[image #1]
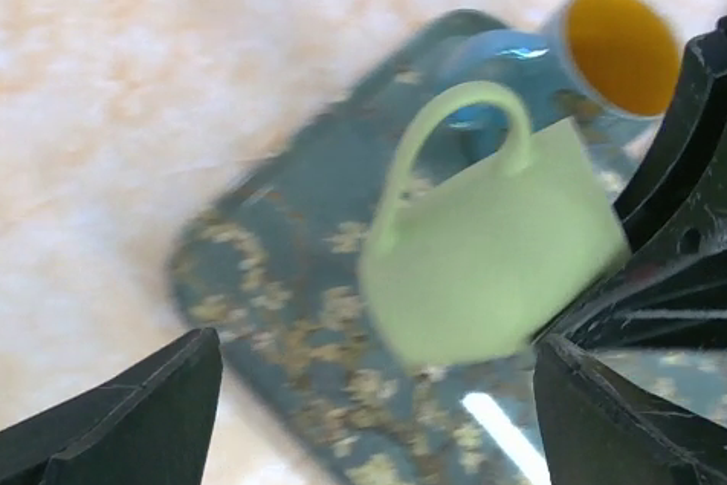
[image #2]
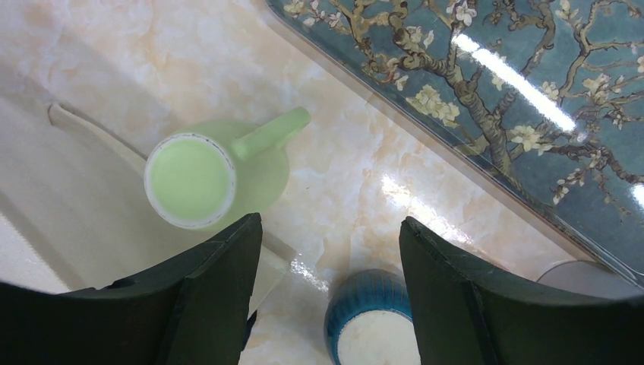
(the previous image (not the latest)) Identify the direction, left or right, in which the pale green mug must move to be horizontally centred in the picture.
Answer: left
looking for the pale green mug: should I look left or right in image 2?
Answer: left
